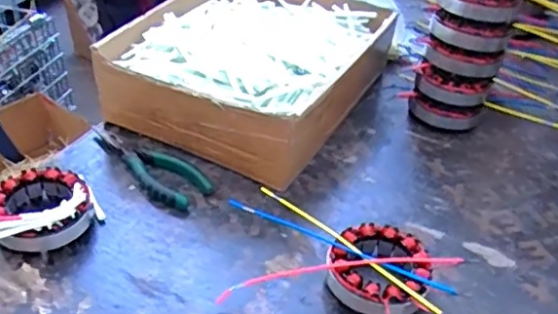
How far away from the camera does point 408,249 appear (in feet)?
1.626

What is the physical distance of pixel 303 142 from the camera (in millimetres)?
574

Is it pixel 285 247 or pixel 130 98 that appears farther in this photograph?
pixel 130 98

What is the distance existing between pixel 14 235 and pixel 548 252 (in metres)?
0.476

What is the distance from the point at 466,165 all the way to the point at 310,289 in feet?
0.875

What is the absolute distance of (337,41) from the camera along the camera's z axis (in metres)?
0.698

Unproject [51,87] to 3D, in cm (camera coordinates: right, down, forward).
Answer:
(-53.8, -16.4, 135.6)

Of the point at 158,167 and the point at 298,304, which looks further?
the point at 158,167

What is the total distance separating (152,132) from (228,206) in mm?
135

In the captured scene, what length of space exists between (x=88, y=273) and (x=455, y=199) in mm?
367

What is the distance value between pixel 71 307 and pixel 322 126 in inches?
11.98

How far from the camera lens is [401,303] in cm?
45.0

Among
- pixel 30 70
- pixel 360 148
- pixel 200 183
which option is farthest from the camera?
pixel 30 70

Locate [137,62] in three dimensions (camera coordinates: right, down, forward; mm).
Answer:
(-154, -103, 632)

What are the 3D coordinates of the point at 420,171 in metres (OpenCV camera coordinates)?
(0.153, 0.016, 0.630)

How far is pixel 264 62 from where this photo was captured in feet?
1.995

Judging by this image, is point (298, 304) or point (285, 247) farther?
point (285, 247)

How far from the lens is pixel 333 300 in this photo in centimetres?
47.4

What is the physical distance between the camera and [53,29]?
133.9cm

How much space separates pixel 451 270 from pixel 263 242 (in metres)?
0.170

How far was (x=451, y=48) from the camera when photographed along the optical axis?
0.648 m

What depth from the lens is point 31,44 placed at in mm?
1280

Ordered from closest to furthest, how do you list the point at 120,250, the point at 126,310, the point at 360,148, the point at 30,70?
the point at 126,310 → the point at 120,250 → the point at 360,148 → the point at 30,70
